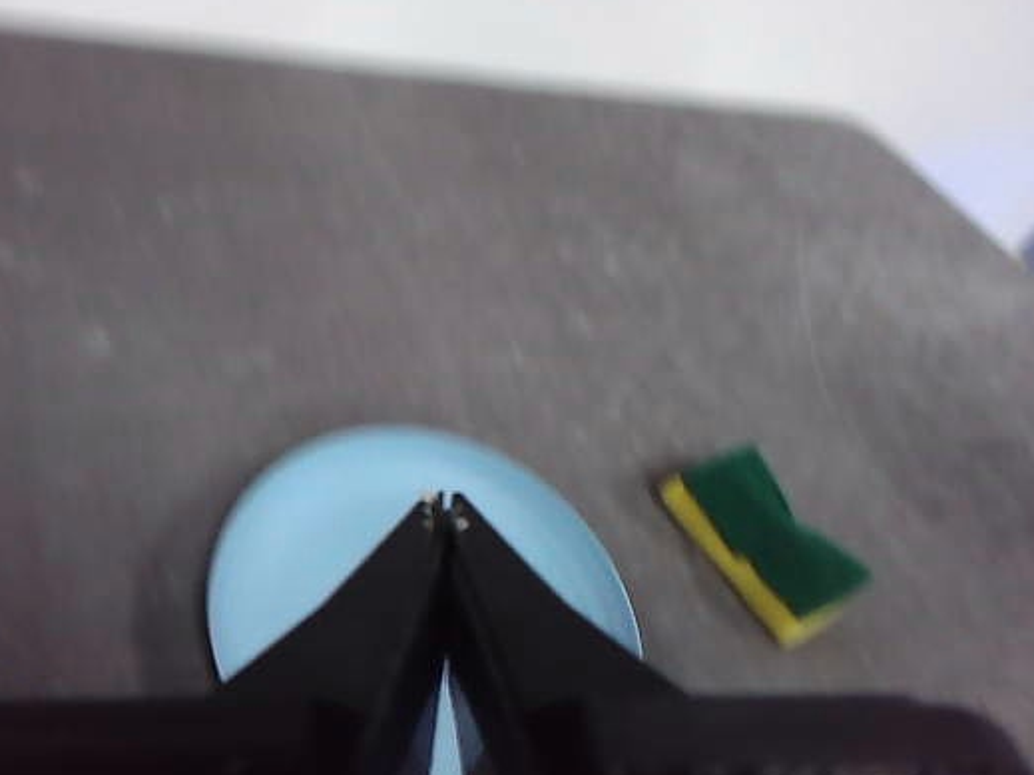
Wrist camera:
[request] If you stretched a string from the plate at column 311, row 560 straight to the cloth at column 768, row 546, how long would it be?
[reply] 24.8 cm.
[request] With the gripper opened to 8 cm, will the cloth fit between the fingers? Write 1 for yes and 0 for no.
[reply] 1
